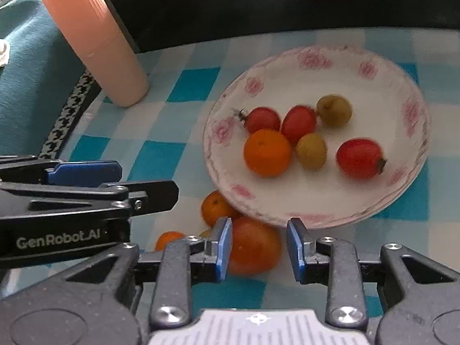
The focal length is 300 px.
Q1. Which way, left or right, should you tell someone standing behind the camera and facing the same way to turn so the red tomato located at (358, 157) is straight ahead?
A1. right

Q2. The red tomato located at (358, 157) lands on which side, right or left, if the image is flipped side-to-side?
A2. left

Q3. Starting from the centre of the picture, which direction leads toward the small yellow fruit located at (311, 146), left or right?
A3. right

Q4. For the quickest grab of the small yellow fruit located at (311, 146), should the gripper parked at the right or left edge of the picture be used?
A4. right

